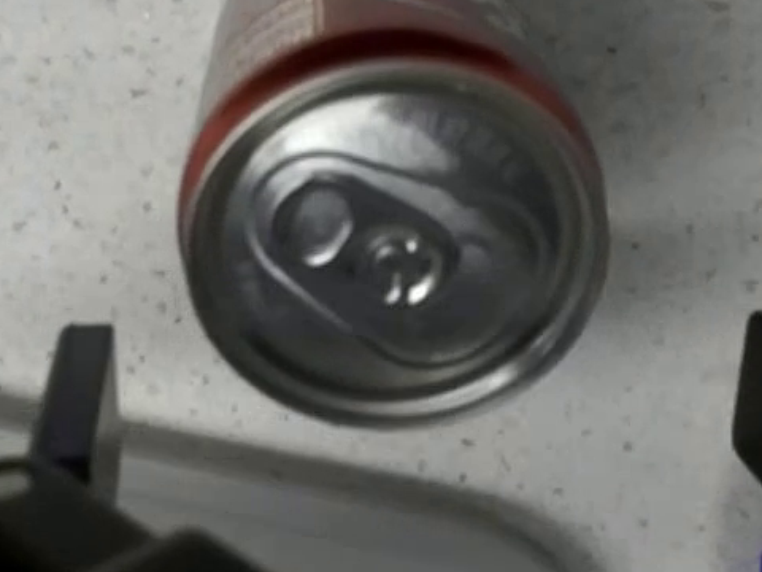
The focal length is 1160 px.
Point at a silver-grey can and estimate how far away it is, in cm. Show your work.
Pixel: (394, 216)
Opposite edges: (185, 268), (545, 69)
Size in the image = sqrt((545 - 185)^2 + (268 - 69)^2) = 411 px
True size: about 5.2 cm
Depth = focal length * true size / size in the image = 1160 * 5.2 / 411 = 14.7 cm
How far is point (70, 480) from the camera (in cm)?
11.4
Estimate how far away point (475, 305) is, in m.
0.15
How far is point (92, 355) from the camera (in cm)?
14.8
